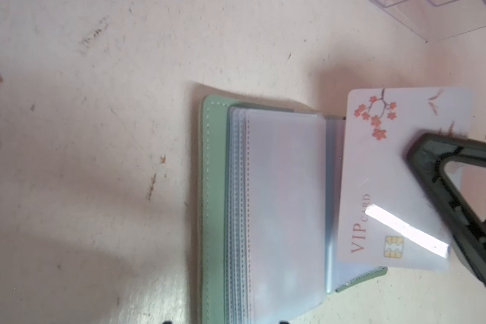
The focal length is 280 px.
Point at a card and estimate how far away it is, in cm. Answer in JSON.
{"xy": [391, 228], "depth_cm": 14.5}
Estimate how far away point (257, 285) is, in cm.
12.8
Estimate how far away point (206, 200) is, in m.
0.119
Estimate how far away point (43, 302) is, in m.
0.093
